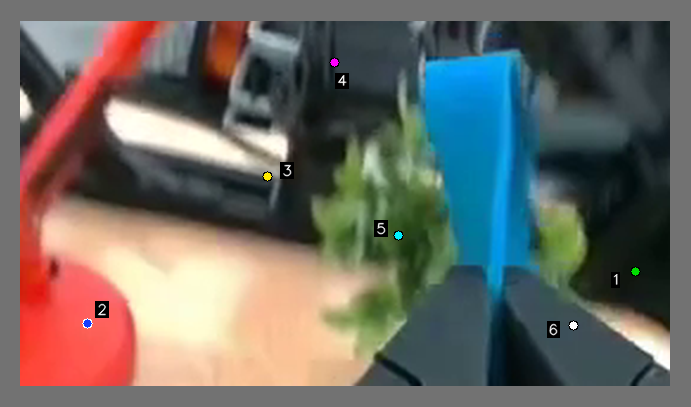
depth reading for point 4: 49.4 cm
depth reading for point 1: 22.9 cm
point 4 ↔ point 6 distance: 42.5 cm
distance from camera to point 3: 59.6 cm
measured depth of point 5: 38.5 cm
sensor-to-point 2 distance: 40.2 cm
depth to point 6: 8.3 cm
